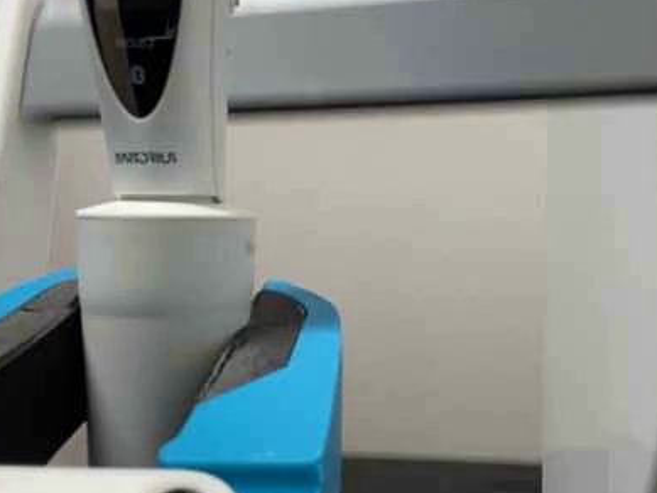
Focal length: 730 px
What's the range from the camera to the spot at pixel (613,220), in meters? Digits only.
0.390
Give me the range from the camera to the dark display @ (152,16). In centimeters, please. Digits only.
11.1
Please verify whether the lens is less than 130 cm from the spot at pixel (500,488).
Yes
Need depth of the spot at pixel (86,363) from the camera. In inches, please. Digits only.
4.6
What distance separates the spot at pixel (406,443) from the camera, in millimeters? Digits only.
903
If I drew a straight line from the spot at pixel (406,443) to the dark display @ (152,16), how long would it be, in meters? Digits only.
0.847
